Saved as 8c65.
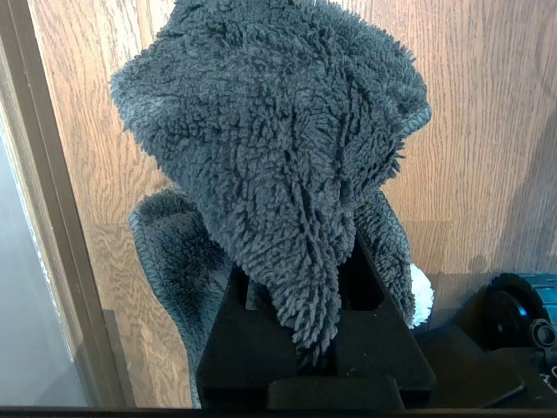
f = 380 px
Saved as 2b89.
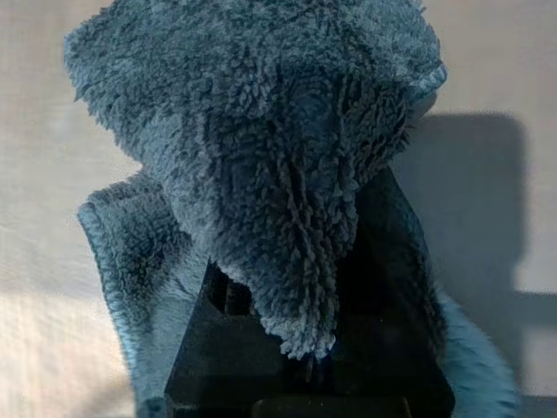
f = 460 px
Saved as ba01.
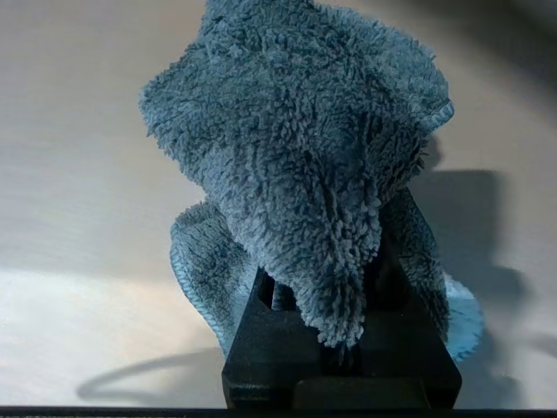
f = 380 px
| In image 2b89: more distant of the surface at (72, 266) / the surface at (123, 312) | The surface at (72, 266). |
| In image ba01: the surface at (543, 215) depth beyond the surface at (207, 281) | 7 cm. |
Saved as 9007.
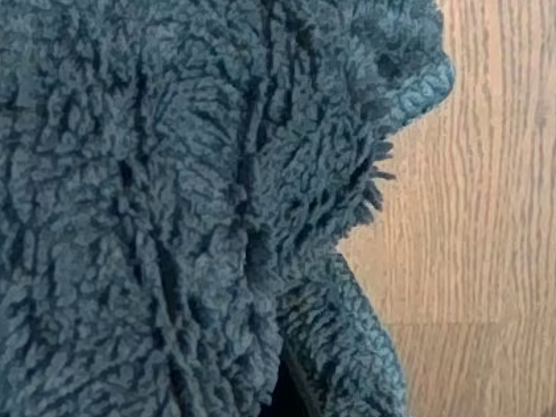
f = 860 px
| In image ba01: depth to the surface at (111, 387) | 23 cm. |
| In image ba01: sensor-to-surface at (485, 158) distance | 19 cm. |
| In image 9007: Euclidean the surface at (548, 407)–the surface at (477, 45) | 23 cm. |
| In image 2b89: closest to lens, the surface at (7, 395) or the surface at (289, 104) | The surface at (289, 104). |
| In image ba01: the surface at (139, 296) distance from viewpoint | 23 cm. |
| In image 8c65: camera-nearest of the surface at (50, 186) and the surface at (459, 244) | The surface at (50, 186). |
